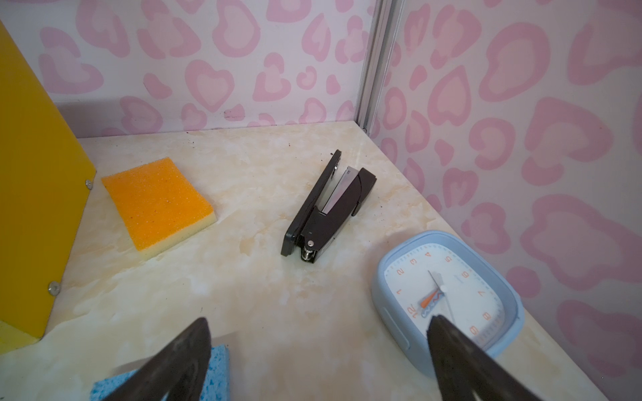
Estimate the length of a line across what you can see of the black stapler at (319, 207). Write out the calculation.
Actual span ≈ 4.6 cm
Edge pixels: (305, 199), (344, 223)
Apparent span = √((344 - 305)² + (223 - 199)²) = 46 px
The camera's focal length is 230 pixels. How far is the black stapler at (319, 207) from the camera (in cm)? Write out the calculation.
Distance = focal length · actual span / apparent span = 230 · 4.6 / 46 = 23.0 cm
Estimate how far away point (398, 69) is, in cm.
40.5
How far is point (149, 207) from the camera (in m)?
0.229
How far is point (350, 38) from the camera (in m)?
0.405
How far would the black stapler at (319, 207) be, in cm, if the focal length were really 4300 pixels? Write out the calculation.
Distance = focal length · actual span / apparent span = 4300 · 4.6 / 46 = 430.0 cm
